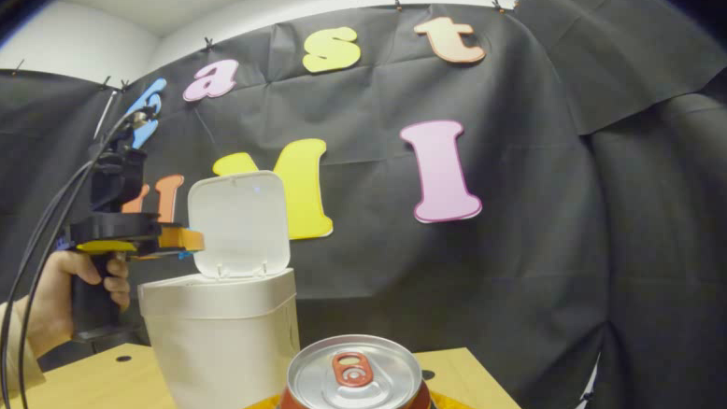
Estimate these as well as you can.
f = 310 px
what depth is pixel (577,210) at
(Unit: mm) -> roughly 633 millimetres
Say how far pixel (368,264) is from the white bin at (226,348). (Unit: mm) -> roughly 459 millimetres
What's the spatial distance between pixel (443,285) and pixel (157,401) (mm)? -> roughly 742 millimetres
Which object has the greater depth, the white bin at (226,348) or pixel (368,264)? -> pixel (368,264)
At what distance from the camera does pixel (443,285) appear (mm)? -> roughly 682 millimetres
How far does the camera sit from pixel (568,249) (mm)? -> roughly 623 millimetres
